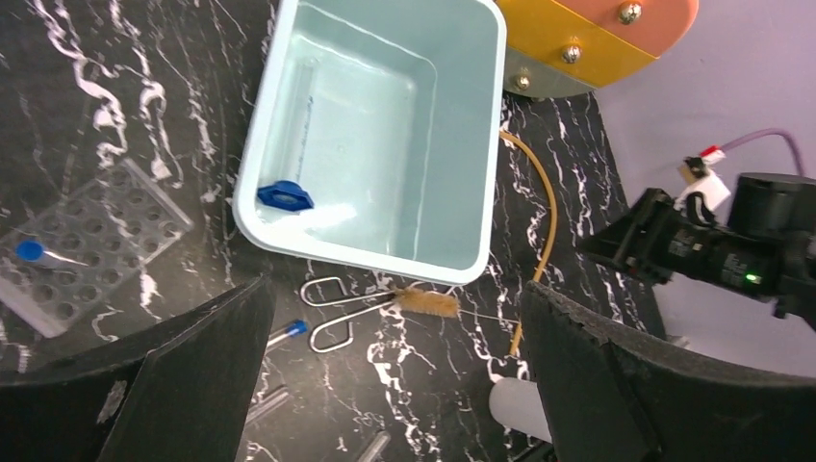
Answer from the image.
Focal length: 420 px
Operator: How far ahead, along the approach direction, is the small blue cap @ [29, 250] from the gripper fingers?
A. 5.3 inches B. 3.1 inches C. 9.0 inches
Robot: B
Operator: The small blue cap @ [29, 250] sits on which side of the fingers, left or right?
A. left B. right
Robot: A
